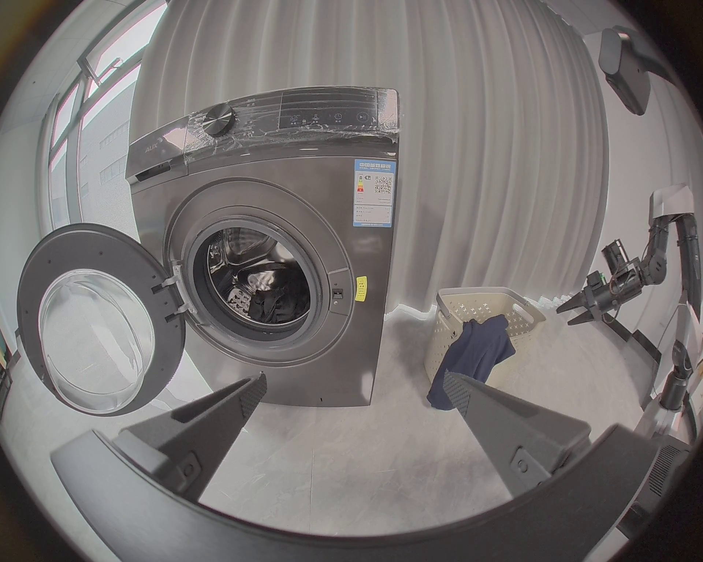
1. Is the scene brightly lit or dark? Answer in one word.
Bright
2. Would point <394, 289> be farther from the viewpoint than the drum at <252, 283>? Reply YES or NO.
YES
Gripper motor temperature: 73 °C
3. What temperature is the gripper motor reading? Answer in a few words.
73 °C
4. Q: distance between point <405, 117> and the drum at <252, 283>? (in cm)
~93 cm
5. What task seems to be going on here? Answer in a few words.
Loading or unloading laundry
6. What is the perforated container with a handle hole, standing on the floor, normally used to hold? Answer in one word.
Laundry
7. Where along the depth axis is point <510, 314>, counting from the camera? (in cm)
~64 cm
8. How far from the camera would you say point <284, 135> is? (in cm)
~24 cm
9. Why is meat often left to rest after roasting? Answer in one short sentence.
Resting helps the meat keep its juices when it is cut.
